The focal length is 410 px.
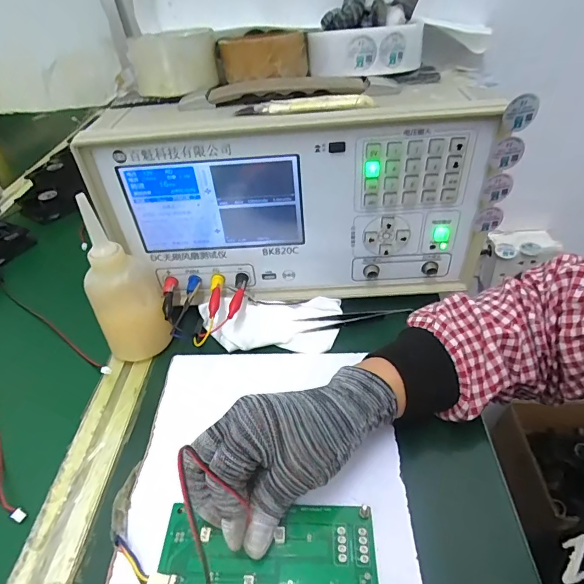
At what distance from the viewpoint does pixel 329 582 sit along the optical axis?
0.803ft

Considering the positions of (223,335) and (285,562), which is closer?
(285,562)

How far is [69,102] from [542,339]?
1.888 feet

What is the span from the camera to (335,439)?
25.8 cm

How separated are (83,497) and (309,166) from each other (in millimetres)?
319

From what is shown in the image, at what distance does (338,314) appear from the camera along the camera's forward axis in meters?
0.422

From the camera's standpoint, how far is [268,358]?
14.86 inches

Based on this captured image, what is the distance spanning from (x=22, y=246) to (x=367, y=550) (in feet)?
1.902

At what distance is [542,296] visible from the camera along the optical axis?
0.332m

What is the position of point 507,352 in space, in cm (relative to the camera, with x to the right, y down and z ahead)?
(16.5, 4.6, 31.3)

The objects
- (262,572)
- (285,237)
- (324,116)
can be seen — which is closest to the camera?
(262,572)

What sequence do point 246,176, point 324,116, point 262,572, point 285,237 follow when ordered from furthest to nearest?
point 285,237, point 246,176, point 324,116, point 262,572

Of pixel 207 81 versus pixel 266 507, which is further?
pixel 207 81

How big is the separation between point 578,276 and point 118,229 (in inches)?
15.30

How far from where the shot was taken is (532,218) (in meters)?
0.613

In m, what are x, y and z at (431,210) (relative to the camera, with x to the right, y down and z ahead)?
(0.126, -0.074, 0.370)

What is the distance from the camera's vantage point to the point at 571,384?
0.307 metres

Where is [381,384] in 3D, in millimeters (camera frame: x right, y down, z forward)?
(62, 64, 283)

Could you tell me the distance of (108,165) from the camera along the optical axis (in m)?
0.350

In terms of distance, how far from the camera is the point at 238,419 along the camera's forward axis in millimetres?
252

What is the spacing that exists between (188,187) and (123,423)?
21.5cm

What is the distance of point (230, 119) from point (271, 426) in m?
0.241
